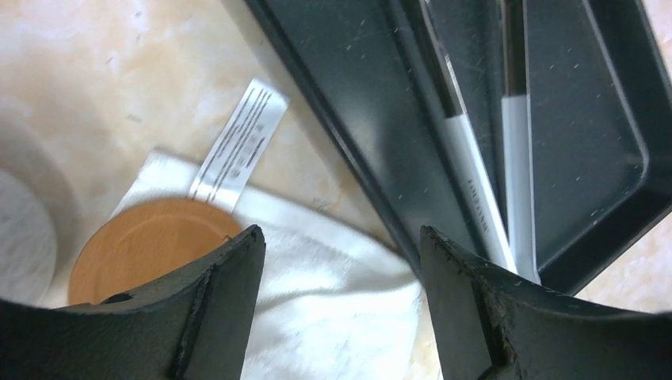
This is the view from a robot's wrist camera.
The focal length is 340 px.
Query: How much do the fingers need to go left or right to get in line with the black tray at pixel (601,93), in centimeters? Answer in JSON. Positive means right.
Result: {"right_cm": 20.4}
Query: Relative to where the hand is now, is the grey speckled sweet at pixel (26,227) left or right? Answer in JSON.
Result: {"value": "left"}
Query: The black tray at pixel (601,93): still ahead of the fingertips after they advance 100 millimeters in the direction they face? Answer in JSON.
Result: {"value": true}
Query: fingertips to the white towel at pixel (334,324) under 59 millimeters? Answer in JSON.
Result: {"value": false}
